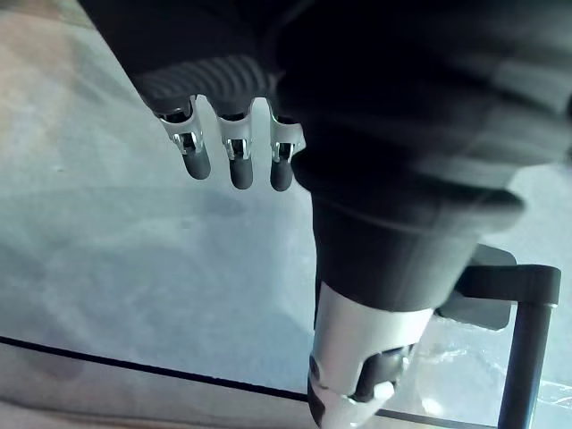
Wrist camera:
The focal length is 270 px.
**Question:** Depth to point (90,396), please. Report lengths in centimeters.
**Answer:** Roughly 14 centimeters.

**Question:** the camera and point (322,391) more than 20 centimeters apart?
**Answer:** no

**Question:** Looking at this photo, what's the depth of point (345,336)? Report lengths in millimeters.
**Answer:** 78 millimeters.

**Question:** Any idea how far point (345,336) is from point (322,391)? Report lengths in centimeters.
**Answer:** Looks like 3 centimeters.

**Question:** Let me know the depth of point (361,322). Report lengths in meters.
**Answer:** It's 0.07 meters away.

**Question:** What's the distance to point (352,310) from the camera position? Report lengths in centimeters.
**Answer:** Depth: 7 centimeters.

